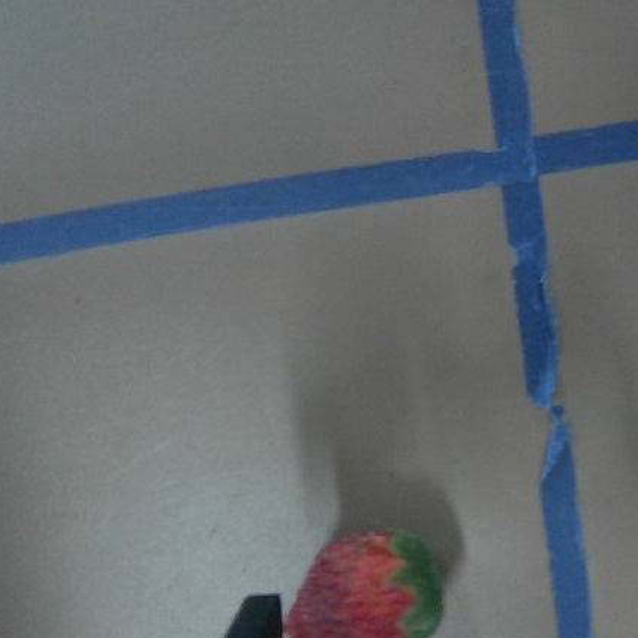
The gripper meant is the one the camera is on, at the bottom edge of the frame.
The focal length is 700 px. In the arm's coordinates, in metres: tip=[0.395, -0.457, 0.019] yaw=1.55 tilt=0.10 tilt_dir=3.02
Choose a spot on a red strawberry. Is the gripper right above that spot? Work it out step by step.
Red strawberry: pixel (369, 605)
Where the gripper would land: (468, 576)
Error right in the picture ≈ -0.024 m
Error up in the picture ≈ 0.003 m
Picture right, in the arm's axes = (cos(yaw), sin(yaw)) = (cos(1.55), sin(1.55)) = (0.021, 1.000)
Picture up, in the arm's axes = (-sin(yaw), cos(yaw)) = (-1.000, 0.021)
Move = error right × picture right + error up × picture up = -0.024 × (0.021, 1.000) + 0.003 × (-1.000, 0.021) = (-0.004, -0.024) m
Goal = tip + move = (0.395, -0.457) + (-0.004, -0.024) = (0.391, -0.481) m
Distance to move = √((-0.004)² + (-0.024)²) = 0.024 m
Lined up (within 0.02 m)? 0.024 ≥ 0.02, so no
